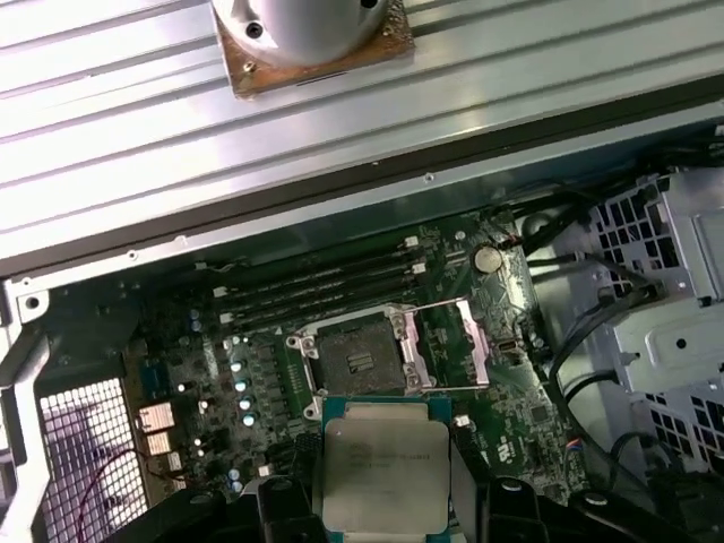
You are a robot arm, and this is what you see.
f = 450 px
[INFO] viewer distance to the cpu cover near 446,344 (centimetres): 34.3
[INFO] sensor-to-spot at pixel 597,475 distance (centimetres): 34.5
[INFO] camera depth of the spot at pixel 395,391 (centimetres): 33.7
[INFO] depth to the spot at pixel 58,119 (centimetres): 38.2
[INFO] the spot at pixel 450,361 distance from viewpoint (centimetres): 34.2
